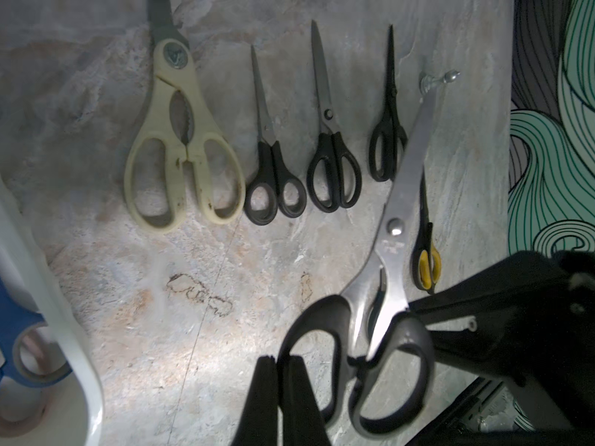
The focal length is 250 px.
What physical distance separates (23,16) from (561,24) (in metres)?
0.80

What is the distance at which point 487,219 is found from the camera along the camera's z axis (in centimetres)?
50.3

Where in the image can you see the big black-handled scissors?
(392,231)

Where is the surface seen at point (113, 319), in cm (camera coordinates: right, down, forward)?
(-12.4, 6.0, 15.8)

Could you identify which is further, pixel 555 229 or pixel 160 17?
pixel 555 229

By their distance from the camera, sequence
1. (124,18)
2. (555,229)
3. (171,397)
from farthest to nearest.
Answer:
(555,229) > (171,397) > (124,18)

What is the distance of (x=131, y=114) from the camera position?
0.525 feet

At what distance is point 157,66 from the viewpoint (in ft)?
0.54

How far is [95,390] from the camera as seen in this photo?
10.2cm

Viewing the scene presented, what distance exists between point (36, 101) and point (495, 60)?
2.162 feet

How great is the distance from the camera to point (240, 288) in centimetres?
21.8

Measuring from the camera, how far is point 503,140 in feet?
1.73

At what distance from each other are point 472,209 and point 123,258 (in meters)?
0.52

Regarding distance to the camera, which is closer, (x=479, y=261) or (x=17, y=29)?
(x=17, y=29)

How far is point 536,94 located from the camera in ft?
1.82

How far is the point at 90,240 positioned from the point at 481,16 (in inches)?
25.04

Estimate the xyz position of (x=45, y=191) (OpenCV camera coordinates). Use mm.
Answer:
(-146, -17, 135)

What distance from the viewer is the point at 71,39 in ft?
0.47
